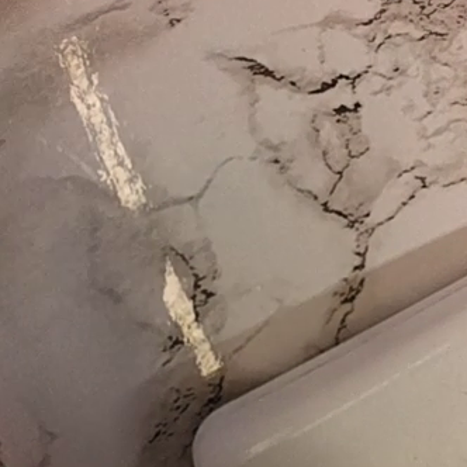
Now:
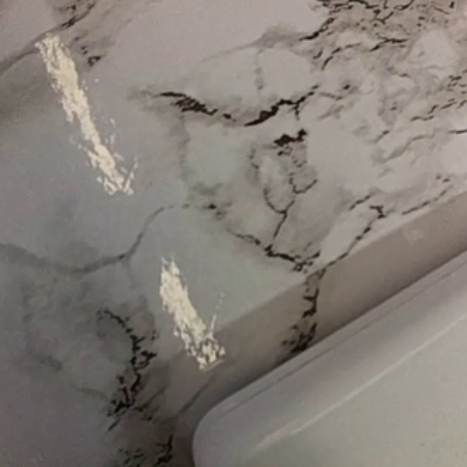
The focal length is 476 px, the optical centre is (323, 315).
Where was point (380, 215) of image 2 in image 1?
[423, 185]
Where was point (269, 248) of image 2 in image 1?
[325, 204]
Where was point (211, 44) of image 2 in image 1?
[280, 20]
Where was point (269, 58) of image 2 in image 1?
[330, 37]
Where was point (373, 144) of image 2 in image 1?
[418, 121]
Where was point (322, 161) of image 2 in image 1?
[374, 131]
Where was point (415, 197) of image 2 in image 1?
[454, 173]
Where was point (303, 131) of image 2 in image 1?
[358, 104]
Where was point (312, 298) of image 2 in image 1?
[362, 254]
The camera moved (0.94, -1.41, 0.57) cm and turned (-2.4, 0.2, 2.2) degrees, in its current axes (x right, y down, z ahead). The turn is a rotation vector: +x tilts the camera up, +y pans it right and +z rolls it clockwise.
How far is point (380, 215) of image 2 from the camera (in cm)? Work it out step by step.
Same point in image 1: (423, 185)
Lens distortion: too large to triangulate
Depth by eye: about 9.8 cm
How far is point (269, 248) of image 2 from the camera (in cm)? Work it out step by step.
Same point in image 1: (325, 204)
Lens distortion: small
Without the rotation = (325, 204) rotated by (2.4, -0.2, -2.2) degrees = (319, 183)
Shift in y = 183 - 248 = -65 px
Pixels from centre = 183 - 315 = -132 px
Depth = (focal length * move down - pixels from centre * move ahead) / shift = (476 * (-1.41) - (-132) * 0.57) / (-65) = (-671.16 - (-75.24)) / (-65) = -595.92 / (-65) = 9.2 cm
